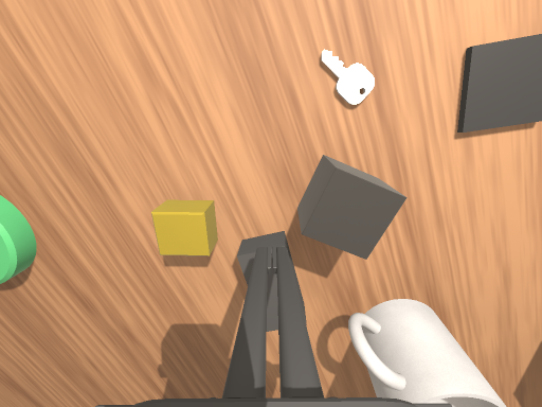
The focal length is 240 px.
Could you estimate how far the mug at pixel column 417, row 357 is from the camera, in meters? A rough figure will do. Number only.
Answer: 0.17
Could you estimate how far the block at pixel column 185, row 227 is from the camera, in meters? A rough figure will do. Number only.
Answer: 0.17
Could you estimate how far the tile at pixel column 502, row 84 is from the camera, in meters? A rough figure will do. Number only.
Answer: 0.15
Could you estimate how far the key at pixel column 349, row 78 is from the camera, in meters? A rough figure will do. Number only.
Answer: 0.15
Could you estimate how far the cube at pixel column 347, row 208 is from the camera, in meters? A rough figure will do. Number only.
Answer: 0.14
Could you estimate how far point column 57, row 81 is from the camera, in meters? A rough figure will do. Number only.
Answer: 0.17
